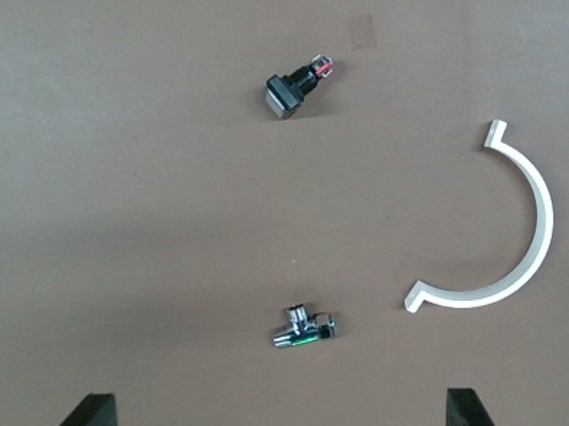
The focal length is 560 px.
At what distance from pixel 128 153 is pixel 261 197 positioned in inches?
5.34

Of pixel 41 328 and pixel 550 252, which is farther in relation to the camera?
pixel 41 328

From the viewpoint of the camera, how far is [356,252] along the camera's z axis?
53.9cm

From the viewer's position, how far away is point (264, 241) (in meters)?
0.547

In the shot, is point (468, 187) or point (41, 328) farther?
point (41, 328)

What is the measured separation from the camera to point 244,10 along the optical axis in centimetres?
51.5

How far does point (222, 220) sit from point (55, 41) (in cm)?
23.4

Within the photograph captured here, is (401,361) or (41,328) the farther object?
(41,328)

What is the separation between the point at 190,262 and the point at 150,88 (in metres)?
0.173

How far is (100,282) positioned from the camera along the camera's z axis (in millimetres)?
572

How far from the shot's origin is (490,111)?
504 mm

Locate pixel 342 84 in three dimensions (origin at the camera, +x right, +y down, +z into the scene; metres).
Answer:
(0.054, -0.121, 0.516)

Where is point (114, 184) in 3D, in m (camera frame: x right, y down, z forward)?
(-0.165, -0.028, 0.554)

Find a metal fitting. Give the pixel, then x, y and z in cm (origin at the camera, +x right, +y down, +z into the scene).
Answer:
(304, 328), at (2.0, 11.1, 54.1)

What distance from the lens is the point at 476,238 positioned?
1.718ft

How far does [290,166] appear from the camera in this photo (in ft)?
1.748

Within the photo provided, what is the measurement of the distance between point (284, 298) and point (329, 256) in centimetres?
6.1

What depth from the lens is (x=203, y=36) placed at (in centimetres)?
52.3
